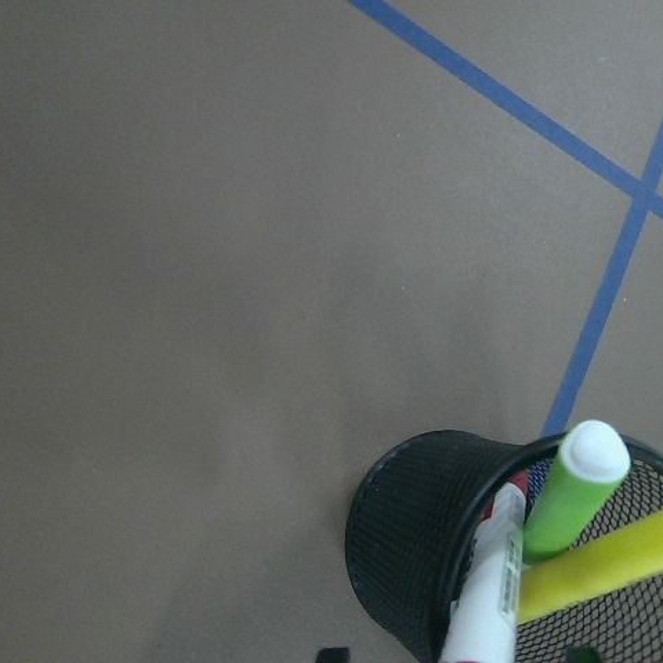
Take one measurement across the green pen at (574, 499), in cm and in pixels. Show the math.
Physical size ≈ 1.5 cm
Edges: (547, 478), (593, 514)
Size in the image = √((593 - 547)² + (514 - 478)²) = 58 px
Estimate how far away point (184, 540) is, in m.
0.222
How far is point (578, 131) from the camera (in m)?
0.297
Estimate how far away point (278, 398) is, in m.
0.237
